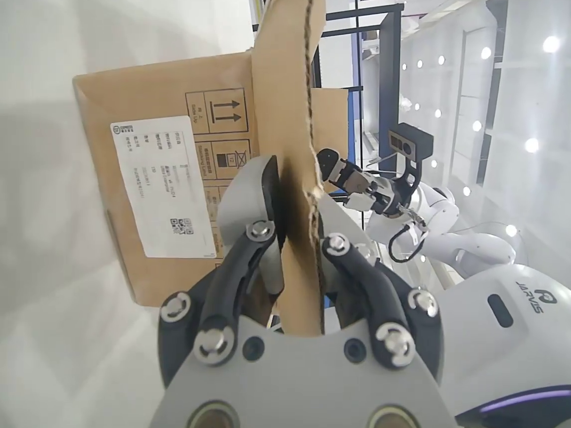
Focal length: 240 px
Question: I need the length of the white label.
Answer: 12 centimeters

